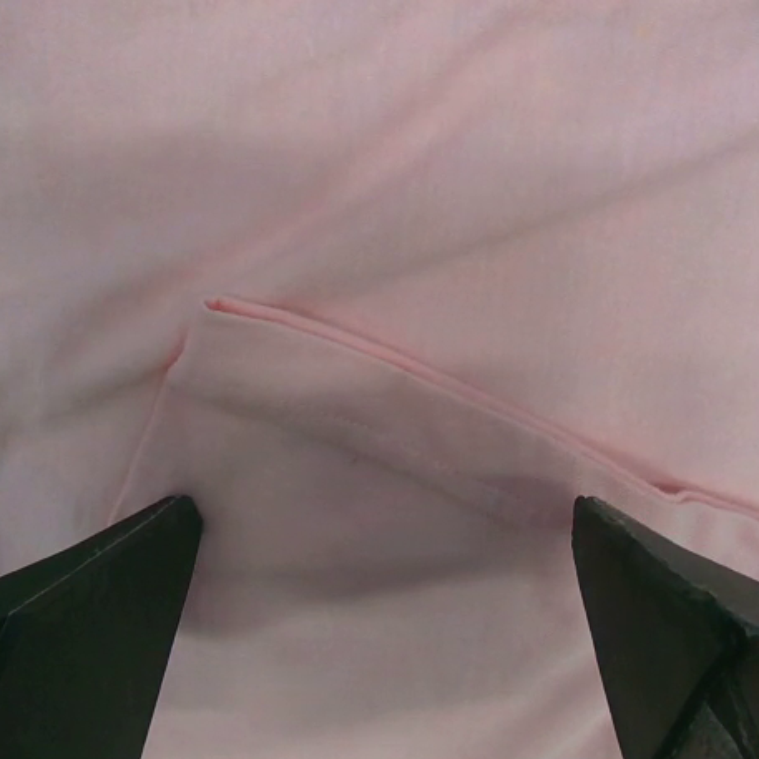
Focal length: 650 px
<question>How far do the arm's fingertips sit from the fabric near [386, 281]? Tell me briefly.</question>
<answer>About 5.2 cm.</answer>
